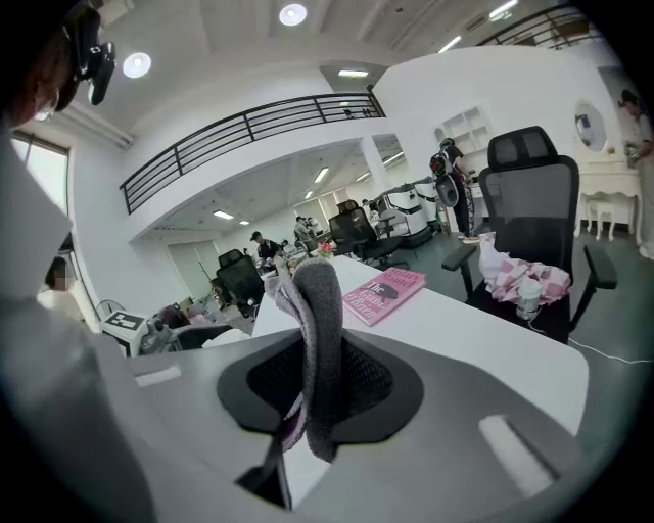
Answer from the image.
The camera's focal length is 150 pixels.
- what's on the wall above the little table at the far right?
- It's an oval mirror.
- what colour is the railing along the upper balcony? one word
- black
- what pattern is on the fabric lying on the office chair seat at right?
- pink and white checks
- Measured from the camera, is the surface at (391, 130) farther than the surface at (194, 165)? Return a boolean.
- true
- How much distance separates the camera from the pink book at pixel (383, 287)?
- Roughly 0.47 meters.
